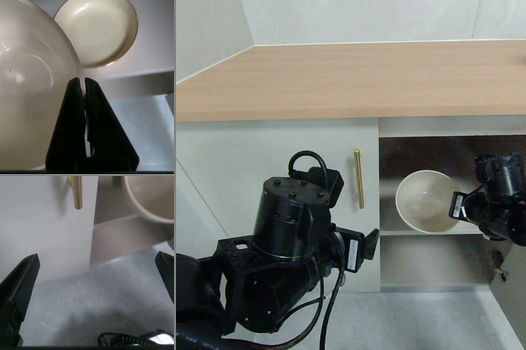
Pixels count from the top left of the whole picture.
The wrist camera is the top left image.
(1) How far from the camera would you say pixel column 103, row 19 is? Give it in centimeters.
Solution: 29.0 cm
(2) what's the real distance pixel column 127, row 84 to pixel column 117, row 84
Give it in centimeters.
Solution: 3.2 cm
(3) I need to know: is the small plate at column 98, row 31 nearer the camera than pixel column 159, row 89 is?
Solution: yep
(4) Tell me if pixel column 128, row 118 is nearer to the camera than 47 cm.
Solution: nope
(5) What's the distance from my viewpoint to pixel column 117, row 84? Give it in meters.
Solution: 0.515 m
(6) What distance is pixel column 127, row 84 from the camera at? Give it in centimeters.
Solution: 51.0 cm
